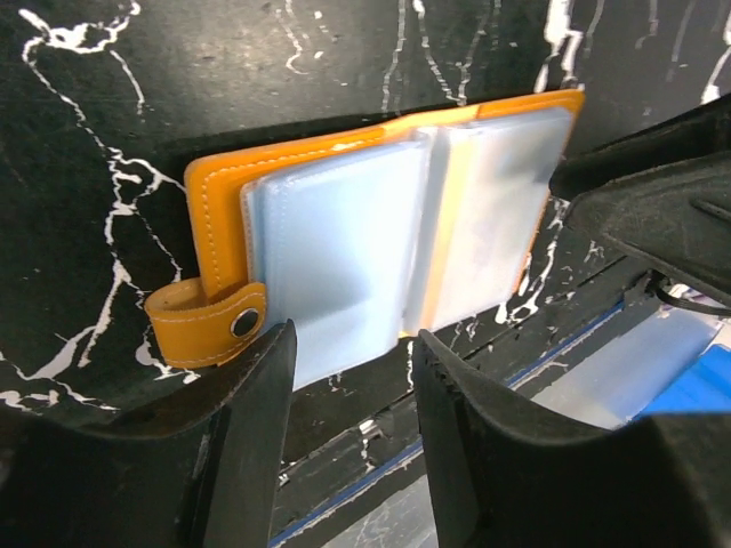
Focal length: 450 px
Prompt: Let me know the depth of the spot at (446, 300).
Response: Around 8 in.

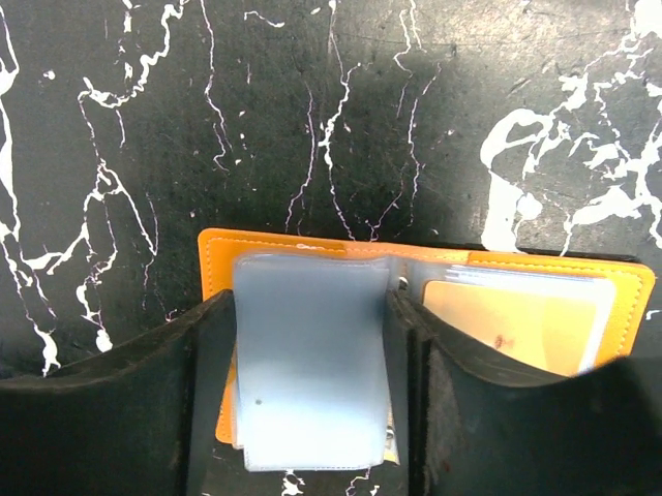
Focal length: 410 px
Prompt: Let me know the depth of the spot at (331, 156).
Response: Around 5 in.

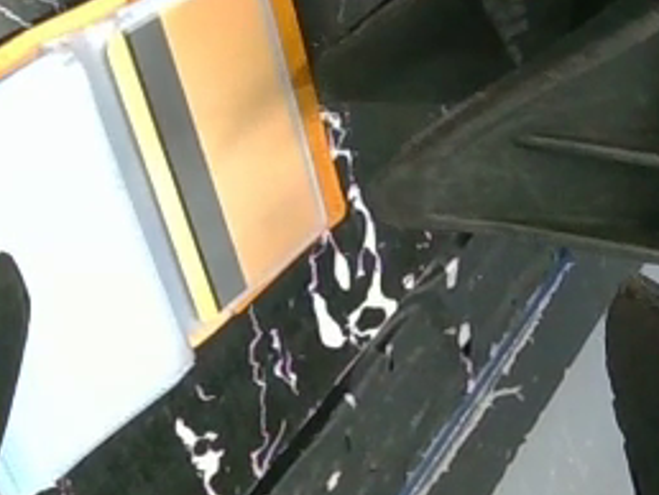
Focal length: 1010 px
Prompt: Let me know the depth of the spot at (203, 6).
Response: Around 10 in.

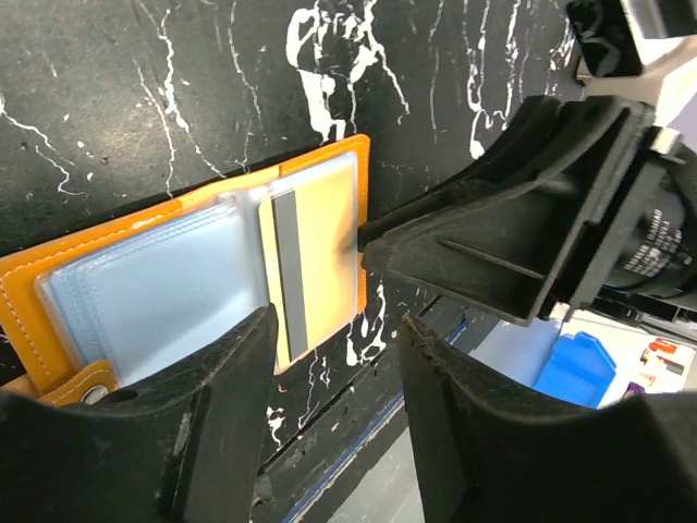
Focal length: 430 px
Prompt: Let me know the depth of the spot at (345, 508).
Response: Around 14 in.

